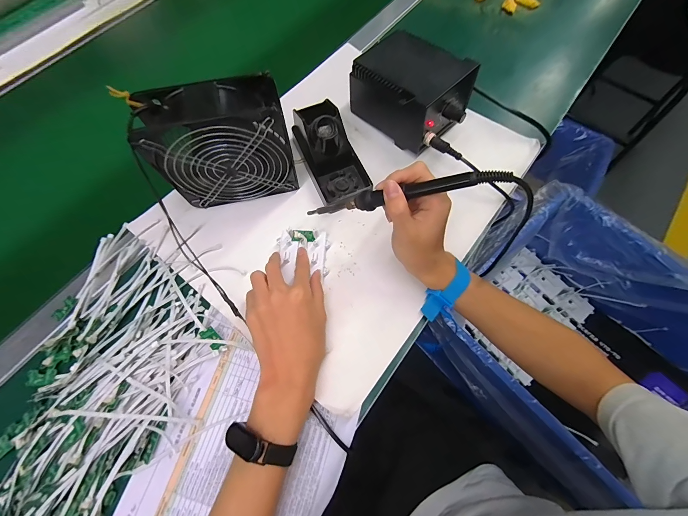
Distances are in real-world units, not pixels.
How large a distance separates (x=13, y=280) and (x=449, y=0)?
1179 mm

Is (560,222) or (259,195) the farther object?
(560,222)

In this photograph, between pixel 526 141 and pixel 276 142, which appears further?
pixel 526 141

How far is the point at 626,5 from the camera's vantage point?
564 millimetres

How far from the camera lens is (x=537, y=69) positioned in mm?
515

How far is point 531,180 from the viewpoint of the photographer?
1.127 m

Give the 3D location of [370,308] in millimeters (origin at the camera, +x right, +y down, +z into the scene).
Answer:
(32, 63, 361)

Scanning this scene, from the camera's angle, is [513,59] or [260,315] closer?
[260,315]

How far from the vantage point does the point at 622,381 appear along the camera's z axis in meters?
0.322

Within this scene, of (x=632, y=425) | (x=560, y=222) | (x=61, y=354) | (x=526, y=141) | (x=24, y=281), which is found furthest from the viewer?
(x=24, y=281)

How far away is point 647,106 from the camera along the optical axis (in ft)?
3.779

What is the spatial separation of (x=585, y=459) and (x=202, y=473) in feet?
1.720

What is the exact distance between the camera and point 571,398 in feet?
1.120

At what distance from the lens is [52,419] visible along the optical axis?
303mm

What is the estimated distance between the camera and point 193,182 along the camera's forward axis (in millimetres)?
353

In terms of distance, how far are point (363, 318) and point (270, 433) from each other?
0.155 m

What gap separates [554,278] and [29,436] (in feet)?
3.169

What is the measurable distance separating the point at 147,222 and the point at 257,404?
0.296 m

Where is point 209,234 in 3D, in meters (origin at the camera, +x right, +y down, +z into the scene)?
(-0.183, -0.032, 0.397)

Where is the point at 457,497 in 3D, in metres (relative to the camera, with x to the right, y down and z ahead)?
(0.165, 0.348, 0.424)

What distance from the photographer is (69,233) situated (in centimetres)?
77.7

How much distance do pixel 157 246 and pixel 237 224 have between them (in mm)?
107

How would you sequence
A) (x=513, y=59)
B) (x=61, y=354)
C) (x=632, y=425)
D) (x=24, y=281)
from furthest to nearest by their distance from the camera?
1. (x=24, y=281)
2. (x=513, y=59)
3. (x=61, y=354)
4. (x=632, y=425)
